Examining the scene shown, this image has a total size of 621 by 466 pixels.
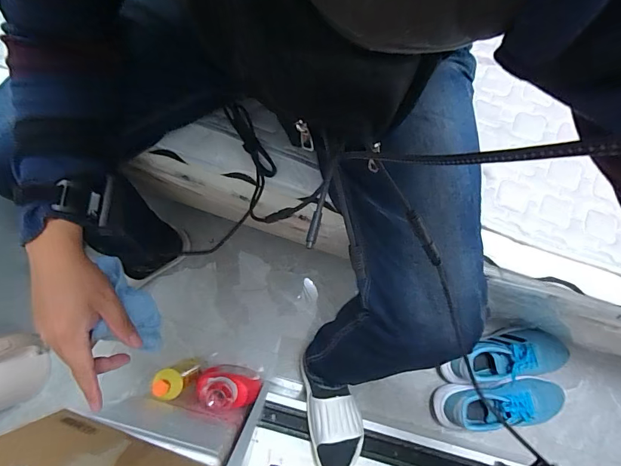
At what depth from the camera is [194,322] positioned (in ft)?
3.328

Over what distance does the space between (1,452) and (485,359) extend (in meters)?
0.962

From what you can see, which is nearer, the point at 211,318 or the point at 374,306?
the point at 374,306

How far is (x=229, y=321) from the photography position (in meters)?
1.029

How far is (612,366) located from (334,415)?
2.569 feet

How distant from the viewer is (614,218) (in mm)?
612

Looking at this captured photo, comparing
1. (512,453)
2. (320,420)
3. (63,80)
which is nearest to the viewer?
(63,80)

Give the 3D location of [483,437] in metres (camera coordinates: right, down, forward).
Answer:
(0.418, 0.493, 0.961)

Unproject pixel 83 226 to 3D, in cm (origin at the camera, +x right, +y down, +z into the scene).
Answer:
(-26.9, -0.7, 45.2)

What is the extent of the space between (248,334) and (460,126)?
0.751m

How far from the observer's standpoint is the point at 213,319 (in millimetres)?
1025

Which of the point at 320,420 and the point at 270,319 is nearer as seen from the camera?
the point at 320,420

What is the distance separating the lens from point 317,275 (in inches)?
41.22

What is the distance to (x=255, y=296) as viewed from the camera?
3.443 feet

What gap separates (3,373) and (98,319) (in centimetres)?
63.0

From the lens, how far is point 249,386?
838 mm

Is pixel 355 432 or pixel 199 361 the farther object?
pixel 199 361

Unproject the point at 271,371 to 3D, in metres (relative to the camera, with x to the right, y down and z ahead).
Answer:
(-0.101, 0.351, 0.989)

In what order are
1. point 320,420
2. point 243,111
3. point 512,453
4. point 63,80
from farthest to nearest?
point 512,453
point 320,420
point 243,111
point 63,80

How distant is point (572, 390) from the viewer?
3.437 feet

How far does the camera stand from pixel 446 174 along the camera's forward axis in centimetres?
45.8

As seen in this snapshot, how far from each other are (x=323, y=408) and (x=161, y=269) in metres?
0.538

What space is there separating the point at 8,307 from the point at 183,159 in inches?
31.88
